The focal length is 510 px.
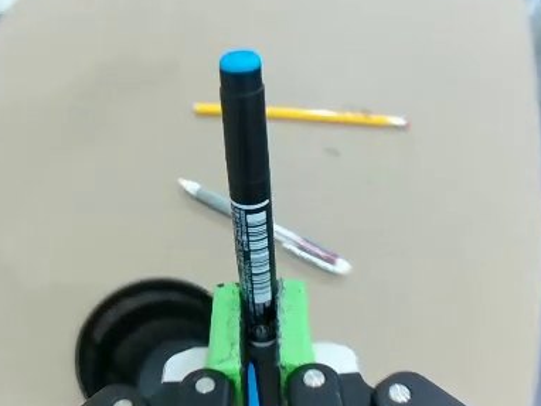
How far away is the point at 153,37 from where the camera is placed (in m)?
0.494

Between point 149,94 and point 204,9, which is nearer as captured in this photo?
point 149,94

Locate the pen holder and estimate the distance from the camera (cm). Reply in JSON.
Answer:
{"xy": [136, 334], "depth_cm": 26.3}

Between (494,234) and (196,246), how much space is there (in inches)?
9.27

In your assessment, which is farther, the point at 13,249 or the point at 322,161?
the point at 322,161

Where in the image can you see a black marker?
[247, 191]

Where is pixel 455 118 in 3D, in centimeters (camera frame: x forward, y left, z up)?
(45.1, -17.1, 7.8)

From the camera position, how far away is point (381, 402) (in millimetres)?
92

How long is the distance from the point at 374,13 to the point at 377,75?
101 millimetres

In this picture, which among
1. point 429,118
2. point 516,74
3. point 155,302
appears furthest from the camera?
point 516,74

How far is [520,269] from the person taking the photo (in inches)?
14.61

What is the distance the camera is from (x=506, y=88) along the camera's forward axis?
1.569 ft

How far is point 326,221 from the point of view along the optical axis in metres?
0.388

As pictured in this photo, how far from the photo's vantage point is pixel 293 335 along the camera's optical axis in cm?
11.9

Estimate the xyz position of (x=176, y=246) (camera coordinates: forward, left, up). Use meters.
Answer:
(0.371, 0.069, -0.032)

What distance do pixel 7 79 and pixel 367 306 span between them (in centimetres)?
40.0

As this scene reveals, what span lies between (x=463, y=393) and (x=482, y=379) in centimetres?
1.8

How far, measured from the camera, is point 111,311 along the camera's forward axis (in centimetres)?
24.7

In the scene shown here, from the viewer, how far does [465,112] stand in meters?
0.456
